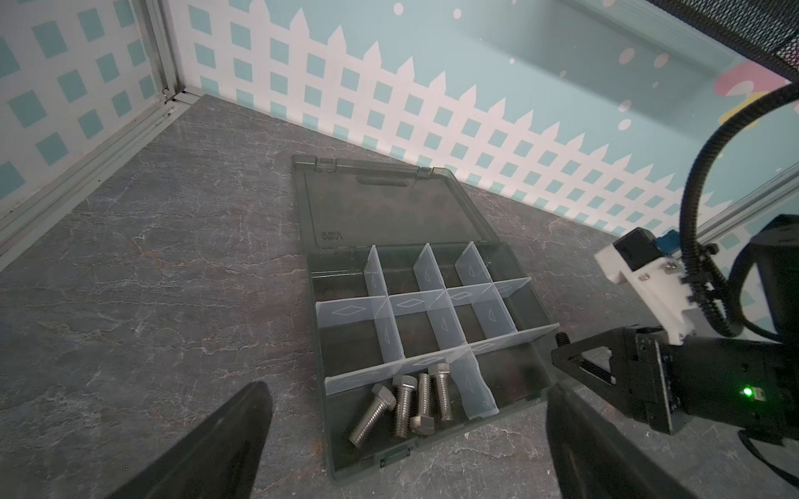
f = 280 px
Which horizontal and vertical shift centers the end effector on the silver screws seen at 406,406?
0.3 cm to the right and 17.1 cm down should do it.
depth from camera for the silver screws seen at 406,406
Approximately 27.4 cm.
